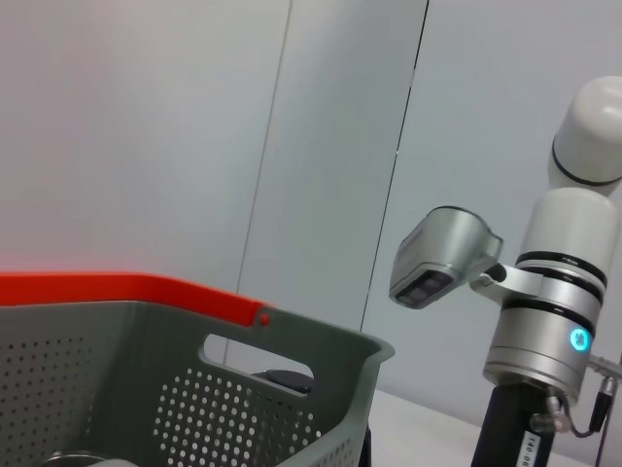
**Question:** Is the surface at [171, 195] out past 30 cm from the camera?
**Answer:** yep

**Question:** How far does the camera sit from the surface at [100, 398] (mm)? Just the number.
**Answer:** 511

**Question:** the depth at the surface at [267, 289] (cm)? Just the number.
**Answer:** 77.0

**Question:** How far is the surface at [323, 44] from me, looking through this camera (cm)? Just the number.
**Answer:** 76.9

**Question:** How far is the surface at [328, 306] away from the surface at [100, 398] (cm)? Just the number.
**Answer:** 48.3

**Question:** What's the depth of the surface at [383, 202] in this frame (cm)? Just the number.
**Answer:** 102.0

